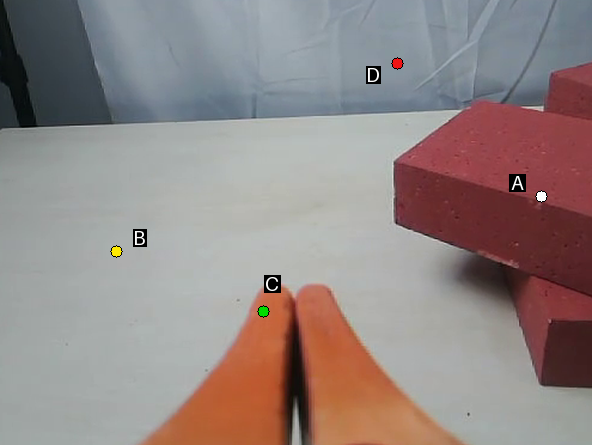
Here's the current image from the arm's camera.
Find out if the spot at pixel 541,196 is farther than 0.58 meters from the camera No.
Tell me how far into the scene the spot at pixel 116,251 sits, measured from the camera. 0.47 meters.
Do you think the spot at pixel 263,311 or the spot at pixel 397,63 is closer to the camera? The spot at pixel 263,311.
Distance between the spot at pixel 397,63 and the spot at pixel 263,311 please 0.60 meters.
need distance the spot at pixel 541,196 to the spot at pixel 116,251 0.32 meters.
